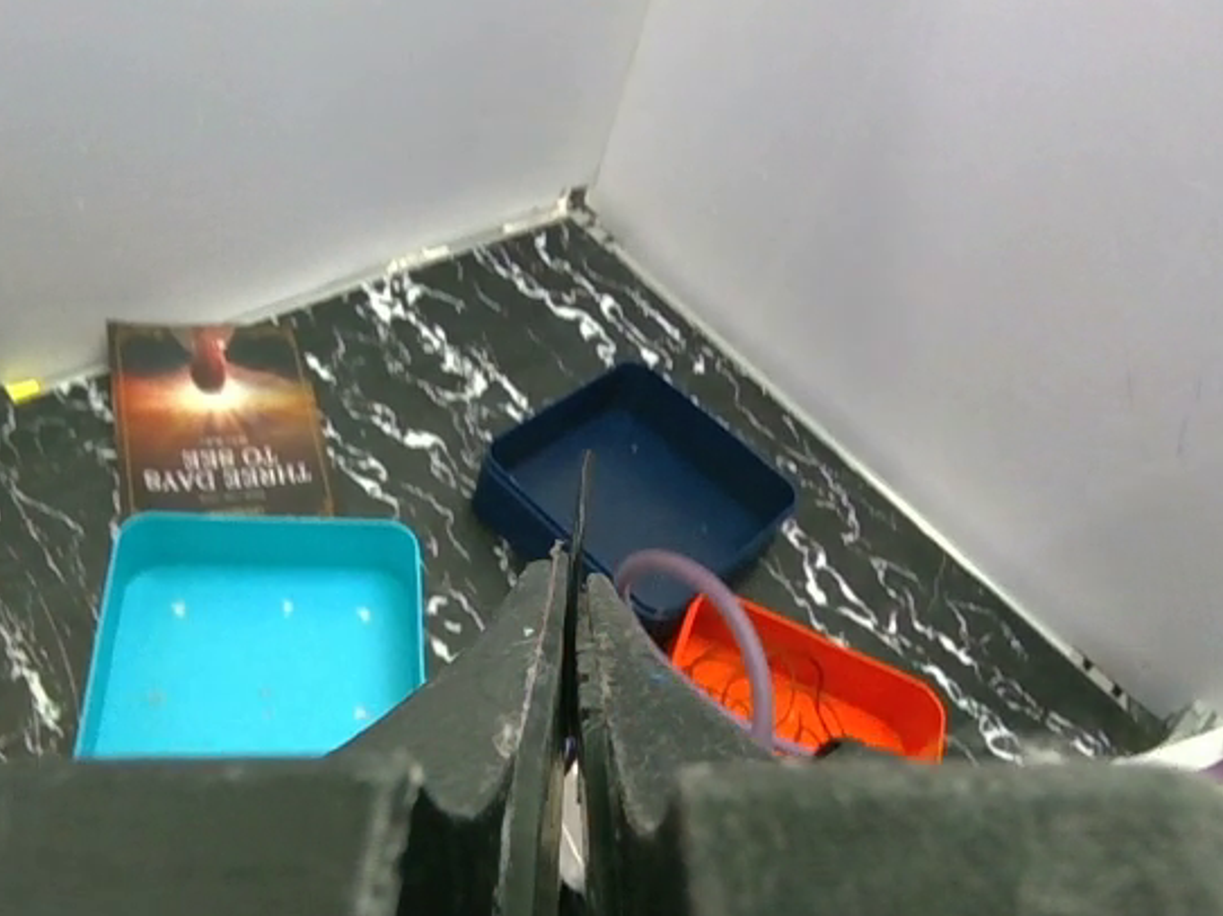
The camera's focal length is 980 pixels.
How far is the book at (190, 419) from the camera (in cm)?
68.6
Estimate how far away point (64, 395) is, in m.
0.712
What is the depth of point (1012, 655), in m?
0.775
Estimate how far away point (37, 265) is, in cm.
67.4
